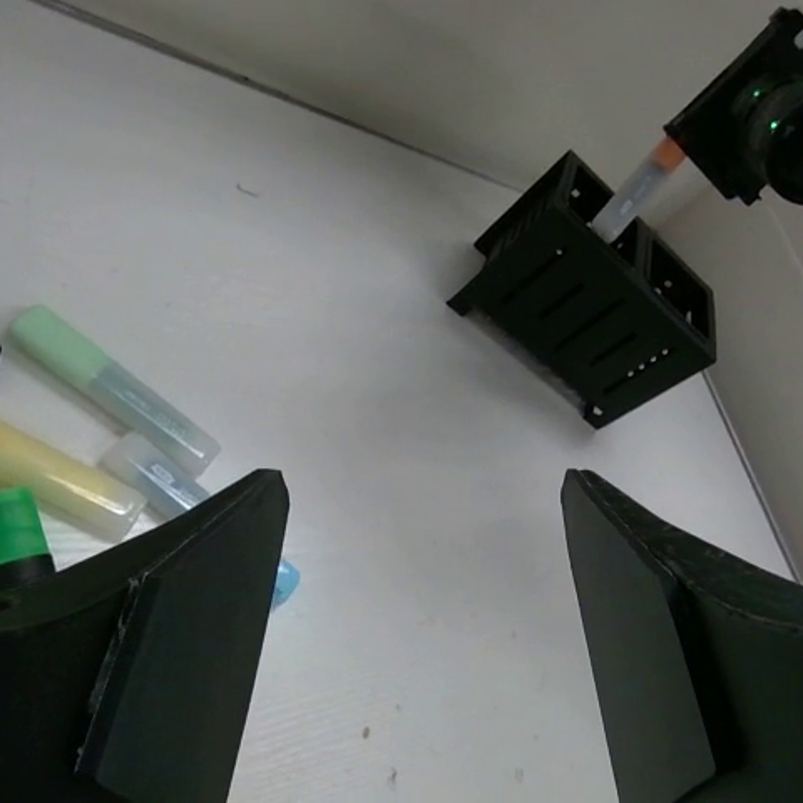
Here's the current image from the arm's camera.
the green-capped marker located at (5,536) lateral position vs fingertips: left by 0.179 m
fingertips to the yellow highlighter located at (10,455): 0.234 m
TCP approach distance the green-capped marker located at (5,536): 0.049 m
